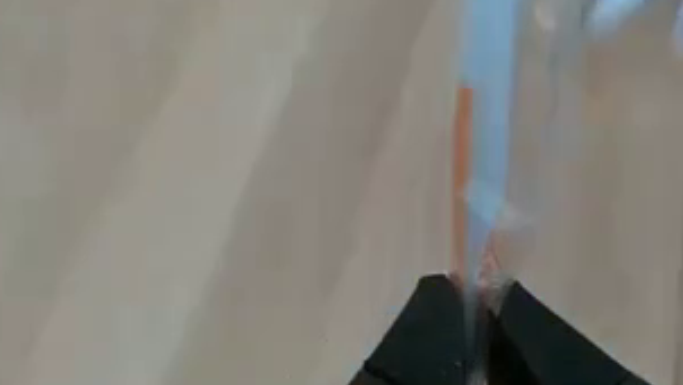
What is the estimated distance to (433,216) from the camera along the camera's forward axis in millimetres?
305

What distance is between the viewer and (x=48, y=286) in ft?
0.911

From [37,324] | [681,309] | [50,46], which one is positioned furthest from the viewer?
[50,46]

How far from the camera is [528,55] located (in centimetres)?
34.9

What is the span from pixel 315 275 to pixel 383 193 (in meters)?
0.046

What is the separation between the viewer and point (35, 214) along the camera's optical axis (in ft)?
0.952

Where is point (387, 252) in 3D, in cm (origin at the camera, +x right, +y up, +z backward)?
(1.9, -2.4, -29.6)

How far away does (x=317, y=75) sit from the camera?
1.092 feet

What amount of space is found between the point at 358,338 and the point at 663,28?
0.756 feet

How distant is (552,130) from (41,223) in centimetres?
21.9

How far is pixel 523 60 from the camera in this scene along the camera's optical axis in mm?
347

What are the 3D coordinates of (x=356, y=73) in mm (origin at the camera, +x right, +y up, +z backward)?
(7, 54, -336)

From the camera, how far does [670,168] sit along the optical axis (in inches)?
12.86

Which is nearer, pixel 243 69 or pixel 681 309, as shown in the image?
pixel 681 309

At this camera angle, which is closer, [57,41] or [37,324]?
[37,324]

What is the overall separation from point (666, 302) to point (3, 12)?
31.2 cm

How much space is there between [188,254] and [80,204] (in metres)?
0.047

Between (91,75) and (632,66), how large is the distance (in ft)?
0.829

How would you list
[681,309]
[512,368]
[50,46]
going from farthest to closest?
[50,46], [681,309], [512,368]

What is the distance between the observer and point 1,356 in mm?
265

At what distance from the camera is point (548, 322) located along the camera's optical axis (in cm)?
8.8

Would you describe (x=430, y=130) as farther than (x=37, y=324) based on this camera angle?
Yes

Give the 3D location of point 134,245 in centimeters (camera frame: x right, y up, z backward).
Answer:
(-7.8, -2.0, -28.8)
